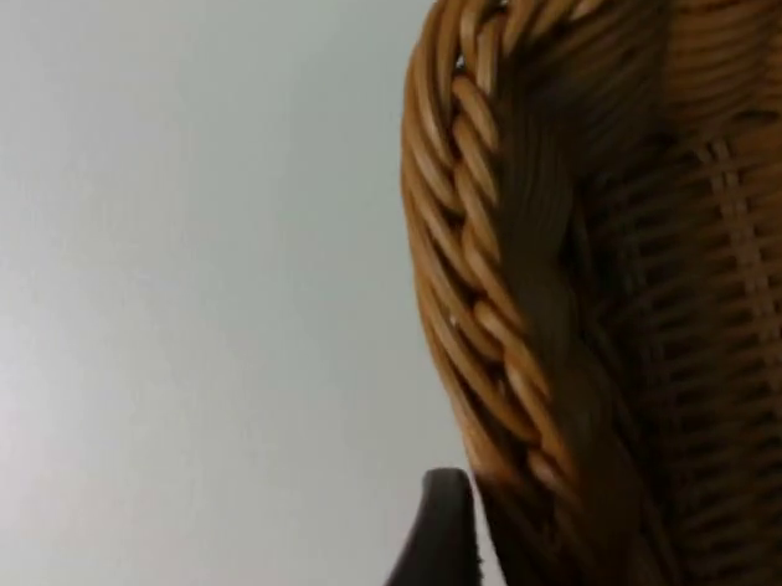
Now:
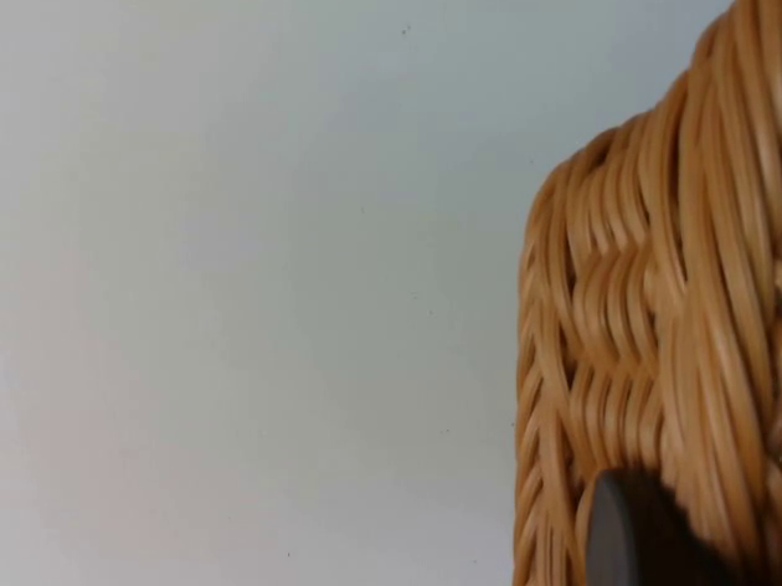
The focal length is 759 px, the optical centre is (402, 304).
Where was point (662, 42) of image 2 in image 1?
out of view
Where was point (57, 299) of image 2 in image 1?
[112, 242]
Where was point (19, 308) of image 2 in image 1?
[58, 256]
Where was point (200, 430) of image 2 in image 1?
[331, 457]
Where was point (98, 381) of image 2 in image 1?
[174, 372]
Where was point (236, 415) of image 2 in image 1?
[390, 435]
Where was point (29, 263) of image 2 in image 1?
[70, 186]
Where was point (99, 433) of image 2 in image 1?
[177, 455]
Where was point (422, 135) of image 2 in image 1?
out of view
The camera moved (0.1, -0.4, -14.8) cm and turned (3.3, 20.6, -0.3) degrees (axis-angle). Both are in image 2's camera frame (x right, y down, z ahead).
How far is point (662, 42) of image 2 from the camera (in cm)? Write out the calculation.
In image 1: out of view, so can't triangulate
Depth by eye ≈ 38.9 cm
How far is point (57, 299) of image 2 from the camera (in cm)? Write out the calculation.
In image 1: (112, 242)
Lens distortion: small
Corrected for the turn = (112, 242) rotated by (-3.3, -20.6, 0.3) degrees = (-267, 274)
Disparity in x = -267 − 57 = -324 px
Pixels from centre = -267 − 402 = -669 px
Depth = (focal length × move right − pixels from centre × move ahead) / disparity = (759 × 0.1 − (-669) × (-14.8)) / (-324) = (75.9 − 9901.2) / (-324) = -9825.3 / (-324) = 30.3 cm
